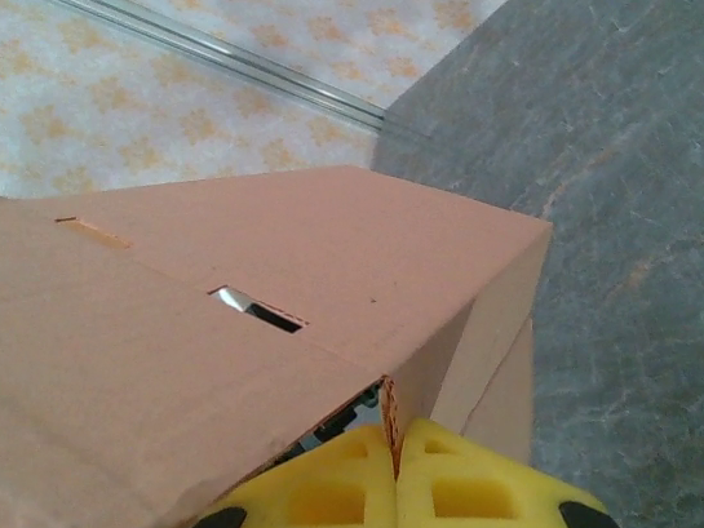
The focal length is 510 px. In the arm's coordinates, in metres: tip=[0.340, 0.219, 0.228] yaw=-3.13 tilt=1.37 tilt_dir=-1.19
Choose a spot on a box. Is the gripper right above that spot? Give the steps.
Box: pixel (134, 396)
Where the gripper would land: (398, 446)
Gap right in the image ≈ 0.012 m, after correcting for the viewing angle (in raw pixels, the point is left of the landing spot)
Gap up in the image ≈ -0.005 m, after correcting for the viewing angle (in raw pixels, the point is above the landing spot)
Image right, in the arm's axes = (cos(yaw), sin(yaw)) = (cos(-3.13), sin(-3.13)) = (-1.000, -0.012)
Image up, in the arm's axes = (-sin(yaw), cos(yaw)) = (0.012, -1.000)
Move = gap right * image right + gap up * image up = 0.012 * (-1.000, -0.012) + (-0.005) * (0.012, -1.000) = (-0.012, 0.005) m
Target = tip + move = (0.340, 0.219) + (-0.012, 0.005) = (0.328, 0.224) m
Distance to move = sqrt((-0.012)^2 + 0.005^2) = 0.013 m
Lined up (within 0.02 m)? 0.013 < 0.02, so yes
